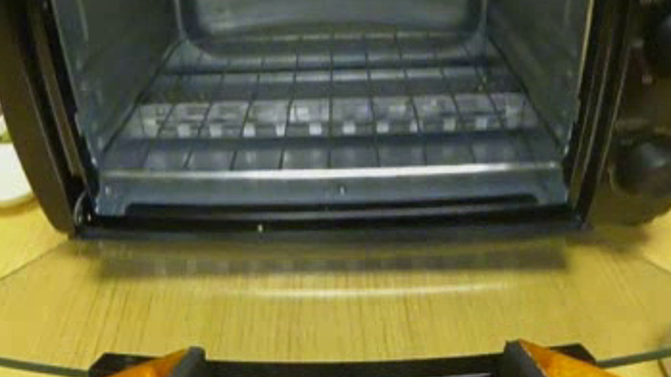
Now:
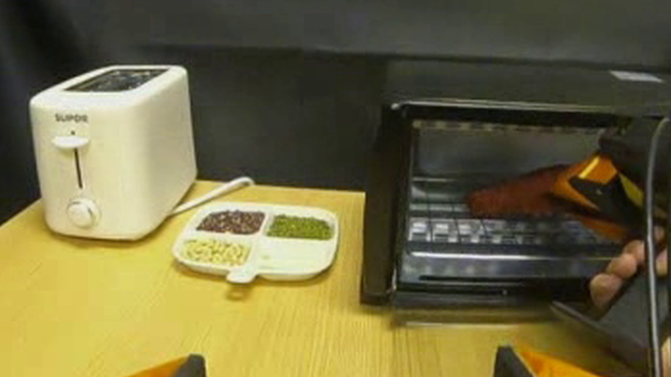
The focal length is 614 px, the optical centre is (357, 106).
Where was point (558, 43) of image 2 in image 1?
out of view
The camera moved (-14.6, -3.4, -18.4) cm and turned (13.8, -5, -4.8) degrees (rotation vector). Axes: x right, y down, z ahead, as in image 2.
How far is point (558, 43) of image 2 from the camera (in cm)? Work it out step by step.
Match in image 1: out of view, so can't triangulate
Depth ≈ 76.0 cm
